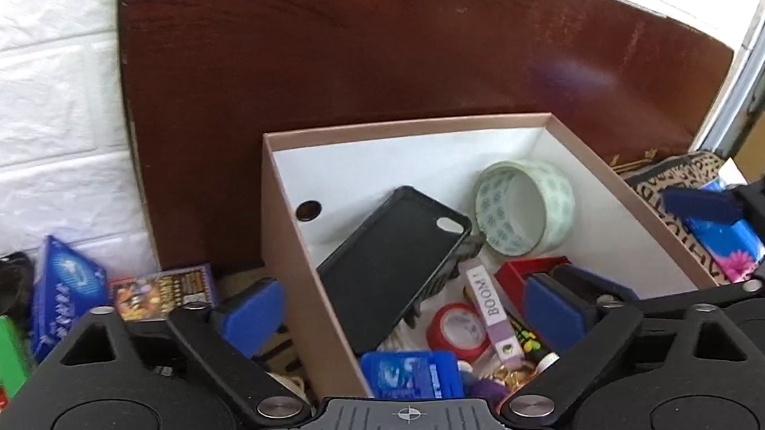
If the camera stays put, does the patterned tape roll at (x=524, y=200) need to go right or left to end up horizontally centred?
left

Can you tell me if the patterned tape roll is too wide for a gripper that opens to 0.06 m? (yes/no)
yes

